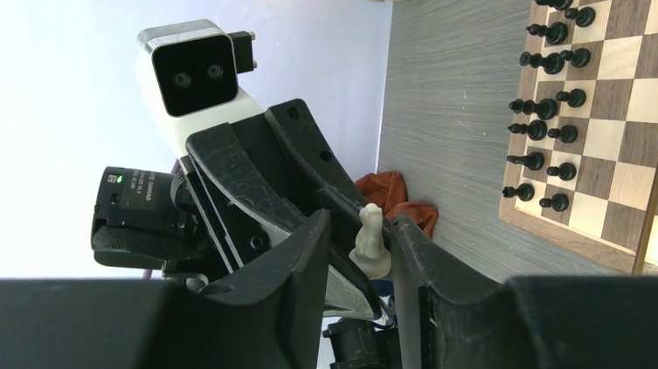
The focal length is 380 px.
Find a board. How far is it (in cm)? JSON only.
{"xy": [644, 1], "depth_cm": 26.7}
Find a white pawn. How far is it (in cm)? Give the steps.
Pixel: (369, 254)
Opposite edges: (361, 208), (373, 279)
Apparent span = sqrt((373 - 361)^2 + (279 - 208)^2) = 72 px
Actual span: about 2.8 cm
Depth = focal length * actual span / apparent span = 380 * 2.8 / 72 = 14.8 cm
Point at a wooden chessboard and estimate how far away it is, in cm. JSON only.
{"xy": [649, 221], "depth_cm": 26.1}
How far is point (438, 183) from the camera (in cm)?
54.8
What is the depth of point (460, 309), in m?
0.046
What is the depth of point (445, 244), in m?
0.530
